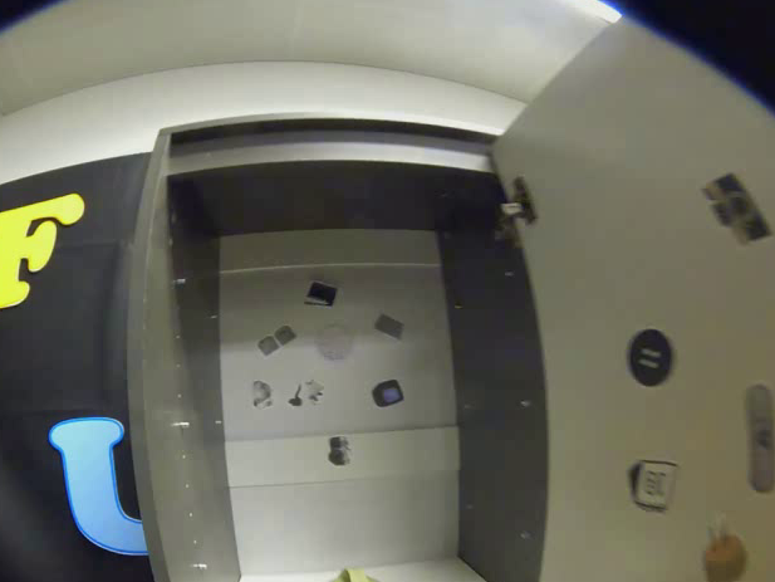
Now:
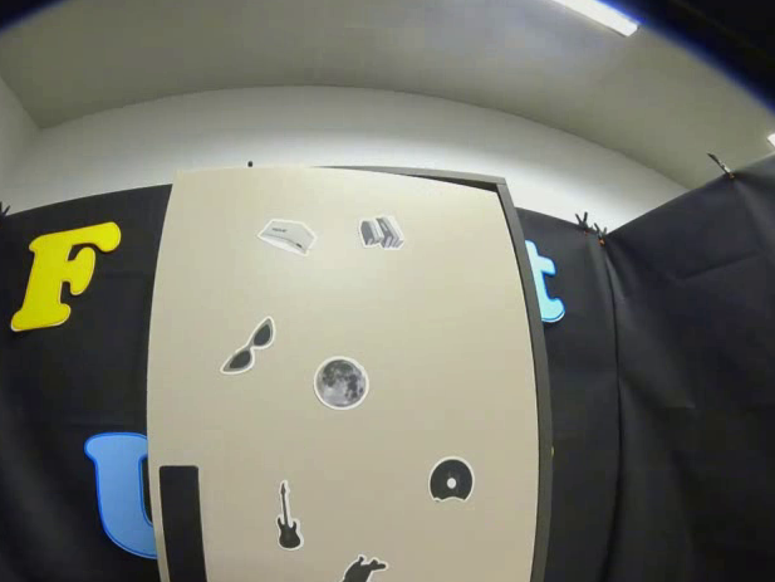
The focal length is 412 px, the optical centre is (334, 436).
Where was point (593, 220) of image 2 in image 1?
hidden
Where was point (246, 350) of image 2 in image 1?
moved
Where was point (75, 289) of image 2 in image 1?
[34, 266]
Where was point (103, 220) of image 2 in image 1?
[65, 192]
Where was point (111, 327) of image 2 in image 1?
[70, 303]
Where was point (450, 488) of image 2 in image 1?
moved
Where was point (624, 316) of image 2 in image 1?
hidden
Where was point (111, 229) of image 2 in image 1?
[73, 201]
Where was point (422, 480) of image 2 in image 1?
moved
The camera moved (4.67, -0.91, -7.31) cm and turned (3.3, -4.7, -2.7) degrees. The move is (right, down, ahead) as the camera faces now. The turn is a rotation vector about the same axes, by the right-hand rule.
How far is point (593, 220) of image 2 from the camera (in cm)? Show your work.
In image 1: hidden, so can't triangulate
Depth ≈ 95.1 cm
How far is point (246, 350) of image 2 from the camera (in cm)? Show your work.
In image 1: it moved, so can't triangulate
Depth ≈ 31.1 cm
